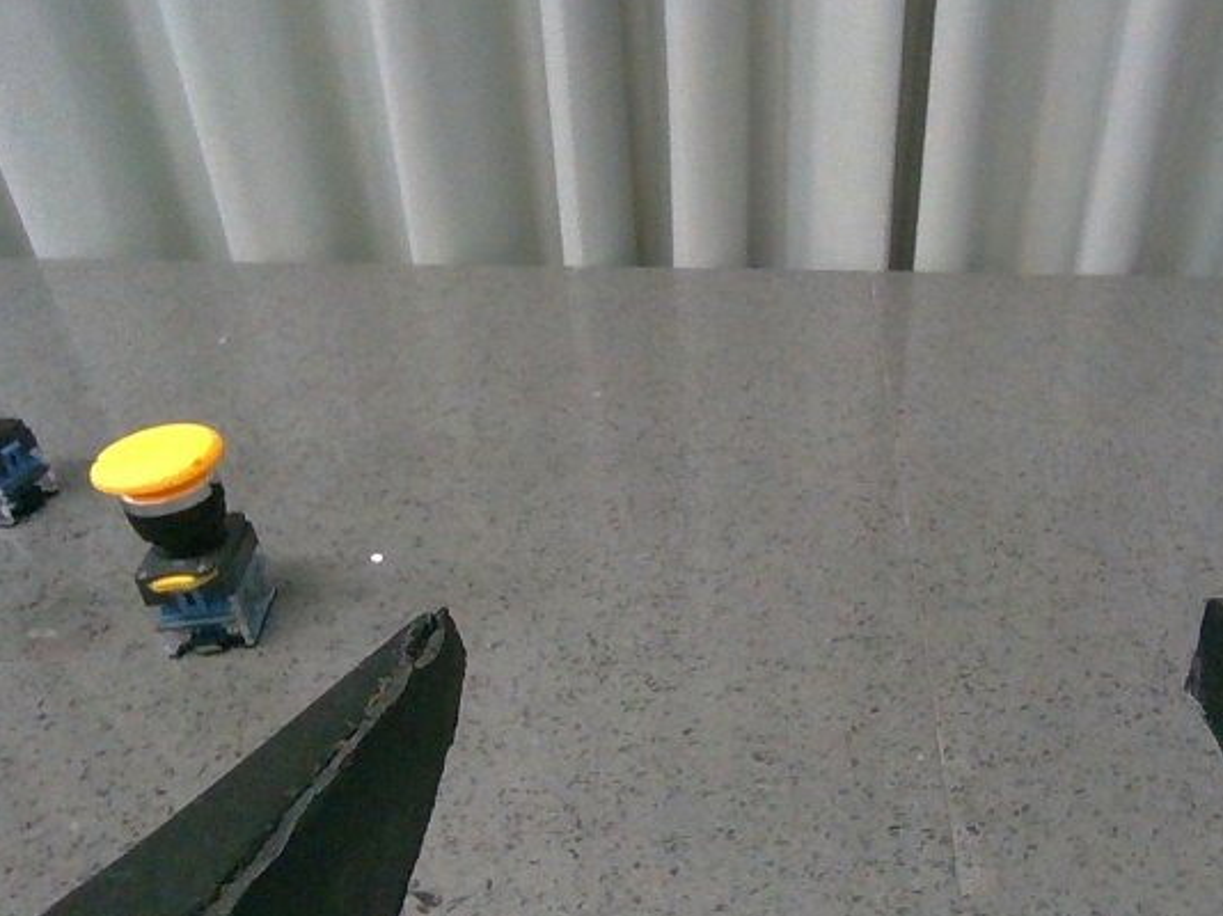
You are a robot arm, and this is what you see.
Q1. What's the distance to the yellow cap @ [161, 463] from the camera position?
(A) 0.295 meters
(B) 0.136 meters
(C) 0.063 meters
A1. (A)

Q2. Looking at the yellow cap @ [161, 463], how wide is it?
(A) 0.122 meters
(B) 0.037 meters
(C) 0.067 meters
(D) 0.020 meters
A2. (B)

